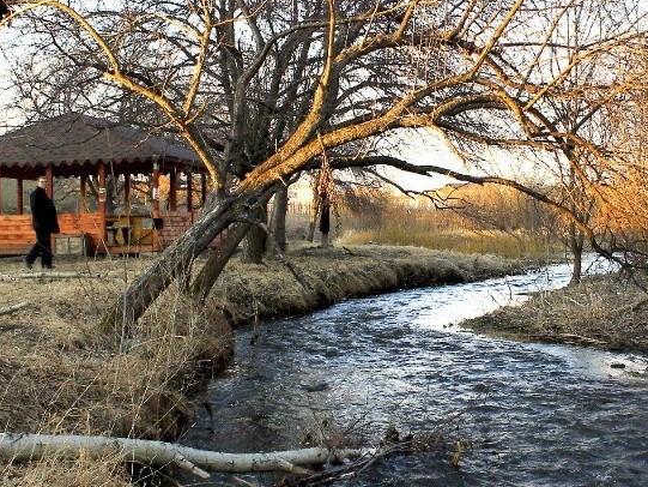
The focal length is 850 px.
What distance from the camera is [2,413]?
6.50m

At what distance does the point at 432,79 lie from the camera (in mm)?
8133

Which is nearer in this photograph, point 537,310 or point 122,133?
point 537,310

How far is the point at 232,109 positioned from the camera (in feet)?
38.9

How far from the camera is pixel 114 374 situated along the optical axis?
7.54m

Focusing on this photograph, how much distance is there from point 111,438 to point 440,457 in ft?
8.70

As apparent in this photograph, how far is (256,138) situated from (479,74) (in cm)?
687

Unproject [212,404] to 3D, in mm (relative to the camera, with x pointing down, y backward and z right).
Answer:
(1645, -8909, -1118)

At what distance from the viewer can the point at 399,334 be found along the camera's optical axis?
1353 centimetres

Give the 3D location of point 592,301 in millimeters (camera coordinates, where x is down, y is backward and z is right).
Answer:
(959, -13461, 4391)

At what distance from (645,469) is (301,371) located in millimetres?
5085

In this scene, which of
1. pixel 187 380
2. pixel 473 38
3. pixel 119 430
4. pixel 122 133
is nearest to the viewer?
pixel 119 430

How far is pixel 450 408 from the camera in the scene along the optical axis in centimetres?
847

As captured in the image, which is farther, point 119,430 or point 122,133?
point 122,133

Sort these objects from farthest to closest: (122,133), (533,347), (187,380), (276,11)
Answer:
1. (122,133)
2. (276,11)
3. (533,347)
4. (187,380)

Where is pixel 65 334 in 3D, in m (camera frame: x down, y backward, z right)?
(0.97, -9.57, -2.75)

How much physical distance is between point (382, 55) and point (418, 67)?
733 cm

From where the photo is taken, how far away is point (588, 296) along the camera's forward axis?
13.8 meters

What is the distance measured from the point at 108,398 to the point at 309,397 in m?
2.75

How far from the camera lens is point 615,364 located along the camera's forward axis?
409 inches

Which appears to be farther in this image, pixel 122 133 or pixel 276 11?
pixel 122 133

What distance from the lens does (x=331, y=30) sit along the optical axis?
802 cm

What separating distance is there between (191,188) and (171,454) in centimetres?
2083
